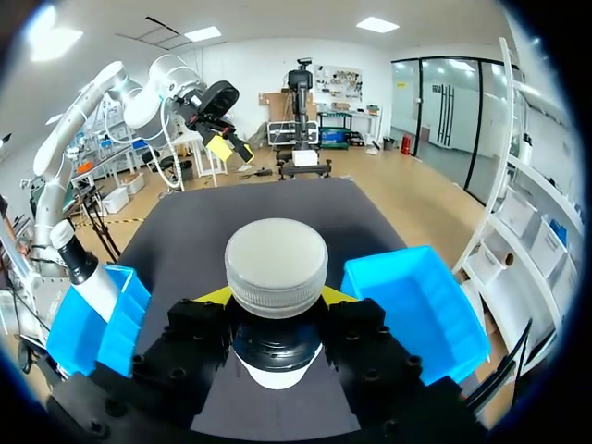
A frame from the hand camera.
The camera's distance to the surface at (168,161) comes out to two hundred twenty-five centimetres.
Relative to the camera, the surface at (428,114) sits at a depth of two hundred eighty-five centimetres.
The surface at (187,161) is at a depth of two hundred sixty centimetres.
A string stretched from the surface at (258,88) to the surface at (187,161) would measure two hundred twenty-three centimetres.
